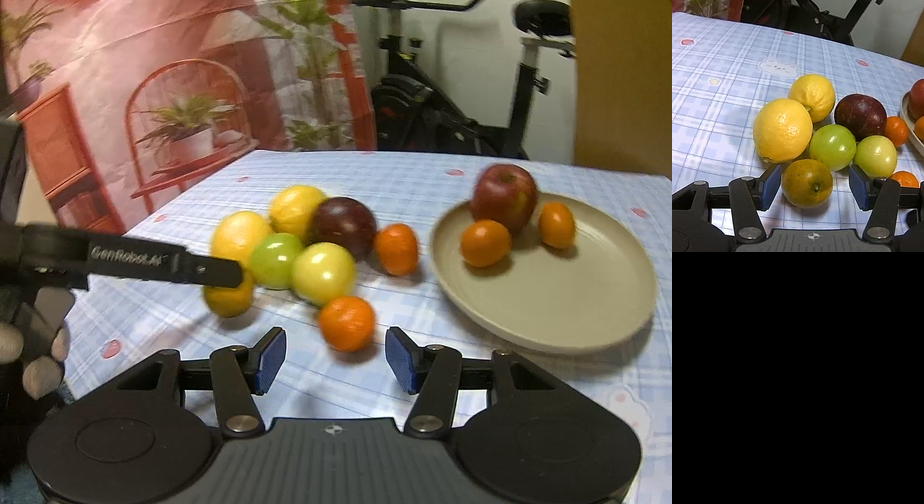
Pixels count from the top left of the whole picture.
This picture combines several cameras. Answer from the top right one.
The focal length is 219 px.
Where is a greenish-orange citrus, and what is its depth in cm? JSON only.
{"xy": [806, 183], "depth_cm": 16.3}
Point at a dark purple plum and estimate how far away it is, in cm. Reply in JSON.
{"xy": [860, 116], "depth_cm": 22.7}
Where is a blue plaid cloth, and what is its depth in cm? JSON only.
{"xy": [673, 101], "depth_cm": 23.3}
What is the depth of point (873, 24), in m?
1.24
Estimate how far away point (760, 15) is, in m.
1.15
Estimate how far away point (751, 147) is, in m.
0.22
